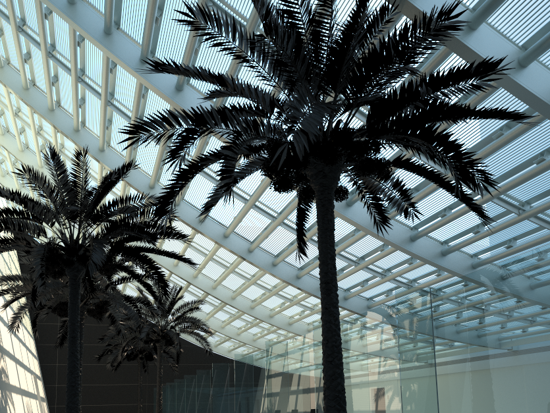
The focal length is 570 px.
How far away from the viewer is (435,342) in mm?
6988

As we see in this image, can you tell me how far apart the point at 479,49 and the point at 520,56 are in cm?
69

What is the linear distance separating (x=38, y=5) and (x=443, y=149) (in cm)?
1157

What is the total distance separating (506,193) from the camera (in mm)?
12224

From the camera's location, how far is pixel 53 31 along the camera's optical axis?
16225mm

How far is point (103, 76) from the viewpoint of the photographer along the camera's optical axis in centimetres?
1548

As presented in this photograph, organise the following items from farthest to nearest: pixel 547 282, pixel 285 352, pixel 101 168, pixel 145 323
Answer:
pixel 145 323 > pixel 101 168 > pixel 285 352 > pixel 547 282

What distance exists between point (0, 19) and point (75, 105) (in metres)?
2.89

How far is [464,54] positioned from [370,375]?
4.93 metres

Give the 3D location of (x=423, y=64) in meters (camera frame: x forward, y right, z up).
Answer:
(10.33, 2.52, 2.37)

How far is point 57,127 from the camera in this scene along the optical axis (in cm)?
1916

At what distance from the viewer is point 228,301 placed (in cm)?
2516

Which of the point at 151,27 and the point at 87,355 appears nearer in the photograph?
the point at 151,27

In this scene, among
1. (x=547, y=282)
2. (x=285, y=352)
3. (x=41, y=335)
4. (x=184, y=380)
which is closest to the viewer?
(x=547, y=282)

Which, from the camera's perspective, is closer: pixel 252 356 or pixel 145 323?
pixel 252 356

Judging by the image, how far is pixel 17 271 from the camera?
32.1 metres

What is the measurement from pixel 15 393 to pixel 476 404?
16779 mm

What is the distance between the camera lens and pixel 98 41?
13776 millimetres

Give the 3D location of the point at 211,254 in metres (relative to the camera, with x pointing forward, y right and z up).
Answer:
(21.69, -2.40, -1.80)

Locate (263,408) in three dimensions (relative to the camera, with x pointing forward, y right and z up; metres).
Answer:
(13.60, -0.31, -4.93)

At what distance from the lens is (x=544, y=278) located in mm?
5414

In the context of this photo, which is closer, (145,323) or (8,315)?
(8,315)

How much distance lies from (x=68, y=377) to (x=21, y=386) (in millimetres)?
11059
